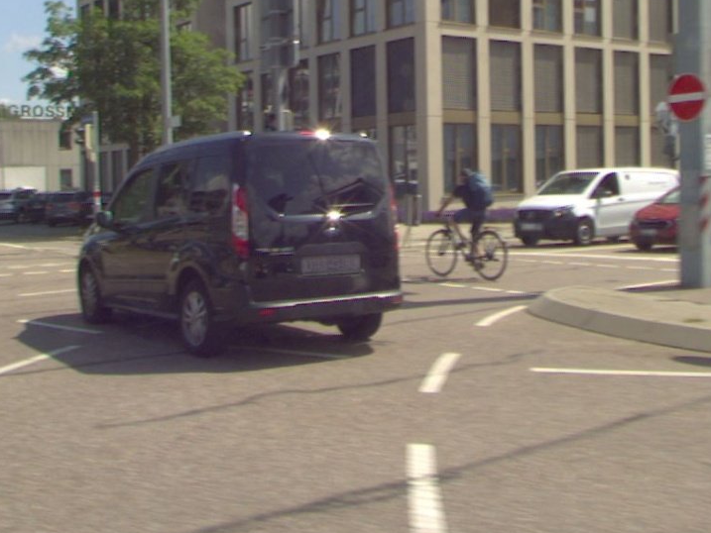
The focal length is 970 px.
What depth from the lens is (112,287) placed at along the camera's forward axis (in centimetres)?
966

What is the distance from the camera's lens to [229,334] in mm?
7739

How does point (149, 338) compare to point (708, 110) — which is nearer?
point (149, 338)

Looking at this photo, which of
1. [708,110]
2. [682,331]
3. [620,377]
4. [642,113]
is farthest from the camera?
[642,113]

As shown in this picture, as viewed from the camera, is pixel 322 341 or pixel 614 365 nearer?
pixel 614 365

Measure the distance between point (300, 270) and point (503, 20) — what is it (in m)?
37.0

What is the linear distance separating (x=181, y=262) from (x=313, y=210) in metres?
1.21

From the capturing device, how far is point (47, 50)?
33402mm

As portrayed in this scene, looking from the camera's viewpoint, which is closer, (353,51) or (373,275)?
(373,275)

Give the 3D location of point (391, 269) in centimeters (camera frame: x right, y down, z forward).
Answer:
(29, 2, 800)

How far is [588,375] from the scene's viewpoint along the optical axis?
7.90 metres

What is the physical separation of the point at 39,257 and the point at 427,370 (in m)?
17.3

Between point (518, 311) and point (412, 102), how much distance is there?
101 ft

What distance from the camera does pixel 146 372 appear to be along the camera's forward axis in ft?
26.2

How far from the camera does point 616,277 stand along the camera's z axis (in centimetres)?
1518

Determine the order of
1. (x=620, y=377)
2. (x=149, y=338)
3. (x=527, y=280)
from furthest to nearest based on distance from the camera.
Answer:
(x=527, y=280) → (x=149, y=338) → (x=620, y=377)

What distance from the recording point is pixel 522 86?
4301cm

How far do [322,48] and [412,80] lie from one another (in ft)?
21.7

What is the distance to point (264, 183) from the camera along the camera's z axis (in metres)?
7.53

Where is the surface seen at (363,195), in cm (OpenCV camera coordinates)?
(7, -61, 875)

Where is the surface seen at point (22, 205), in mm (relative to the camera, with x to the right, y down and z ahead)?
(-16137, -2825, 46624)

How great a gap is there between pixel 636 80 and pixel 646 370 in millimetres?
42263

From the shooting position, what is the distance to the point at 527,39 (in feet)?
141
